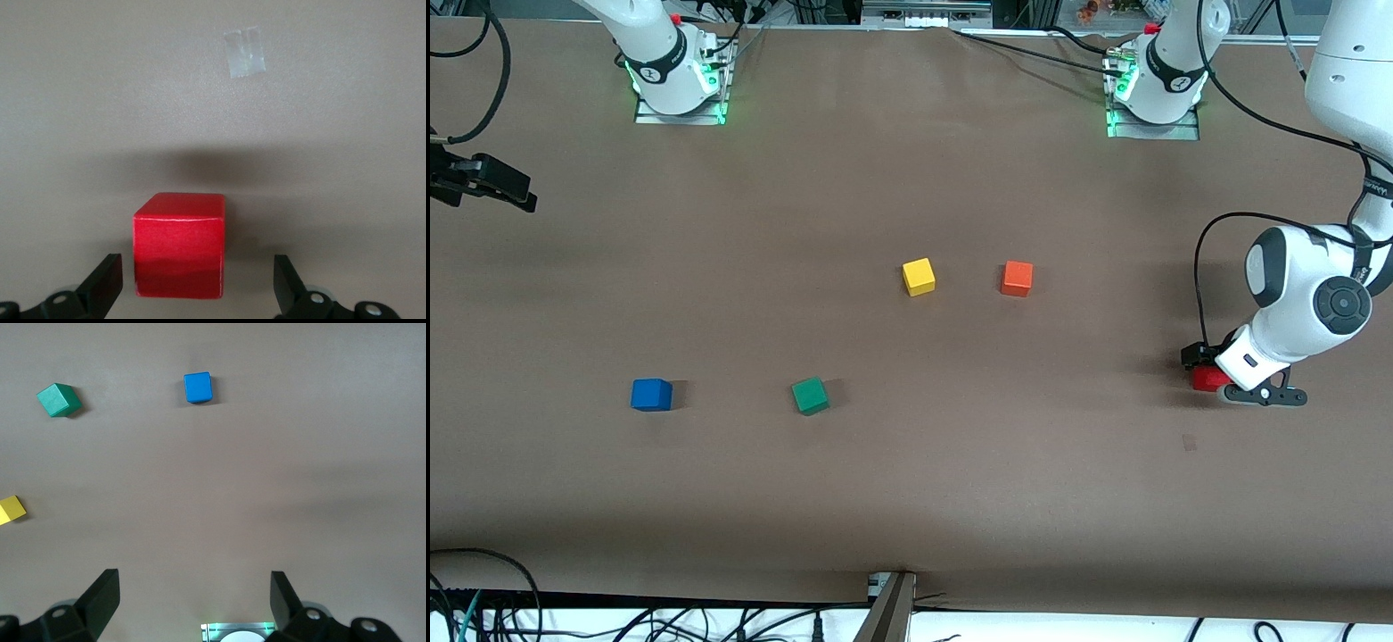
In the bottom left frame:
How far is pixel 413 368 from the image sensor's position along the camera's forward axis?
51.3 centimetres

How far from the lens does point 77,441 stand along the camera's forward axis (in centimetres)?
57.2

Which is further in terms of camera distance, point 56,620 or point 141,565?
point 141,565

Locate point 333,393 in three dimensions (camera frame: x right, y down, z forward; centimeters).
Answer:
(24.5, -18.8, 52.9)

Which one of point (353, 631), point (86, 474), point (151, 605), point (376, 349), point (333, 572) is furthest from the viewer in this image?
point (151, 605)

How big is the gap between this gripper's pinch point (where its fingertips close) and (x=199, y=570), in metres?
0.51

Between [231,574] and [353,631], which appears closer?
[353,631]

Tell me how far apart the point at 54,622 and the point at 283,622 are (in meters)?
0.10

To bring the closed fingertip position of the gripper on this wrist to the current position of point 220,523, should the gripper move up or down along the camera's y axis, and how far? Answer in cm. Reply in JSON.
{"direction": "down", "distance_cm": 3.5}

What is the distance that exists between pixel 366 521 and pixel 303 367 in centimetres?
38.0

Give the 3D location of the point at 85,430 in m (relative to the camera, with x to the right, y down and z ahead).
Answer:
(-0.285, -0.116, 0.565)

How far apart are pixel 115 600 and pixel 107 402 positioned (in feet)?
1.64

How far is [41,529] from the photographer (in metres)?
0.63

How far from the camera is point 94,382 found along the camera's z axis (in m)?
0.54

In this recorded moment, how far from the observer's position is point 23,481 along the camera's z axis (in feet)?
1.97

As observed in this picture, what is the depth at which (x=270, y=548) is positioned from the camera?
2.050ft

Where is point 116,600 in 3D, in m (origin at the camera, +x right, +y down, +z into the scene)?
(-0.057, 0.068, 0.147)

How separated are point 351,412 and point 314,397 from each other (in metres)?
0.08

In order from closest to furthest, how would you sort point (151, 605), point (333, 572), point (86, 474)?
point (86, 474) → point (333, 572) → point (151, 605)

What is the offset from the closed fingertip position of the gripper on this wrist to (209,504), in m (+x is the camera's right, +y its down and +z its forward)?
(-0.002, -0.012, 0.436)

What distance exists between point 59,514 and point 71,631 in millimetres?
616

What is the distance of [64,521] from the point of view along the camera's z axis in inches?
24.57

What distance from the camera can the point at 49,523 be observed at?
62.6cm

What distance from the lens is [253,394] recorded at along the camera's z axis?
1.757 feet

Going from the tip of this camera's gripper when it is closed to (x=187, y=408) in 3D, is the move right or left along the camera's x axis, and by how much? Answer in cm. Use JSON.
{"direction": "left", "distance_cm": 4.7}

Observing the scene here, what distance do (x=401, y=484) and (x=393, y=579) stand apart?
0.25 meters

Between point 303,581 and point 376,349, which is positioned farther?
point 303,581
